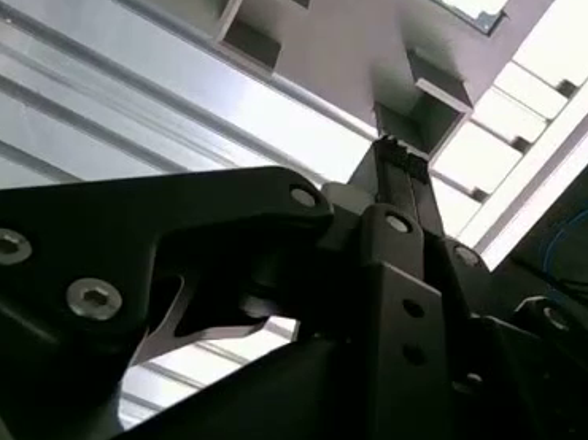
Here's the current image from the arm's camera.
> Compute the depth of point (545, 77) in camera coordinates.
339 mm
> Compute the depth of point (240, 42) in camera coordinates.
306 mm
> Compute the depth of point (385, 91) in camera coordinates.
344 mm
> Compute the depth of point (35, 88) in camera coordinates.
361 mm
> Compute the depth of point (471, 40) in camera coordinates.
323 mm
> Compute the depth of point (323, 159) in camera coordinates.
374 mm
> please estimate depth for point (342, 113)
357 mm
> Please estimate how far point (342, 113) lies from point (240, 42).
78 mm
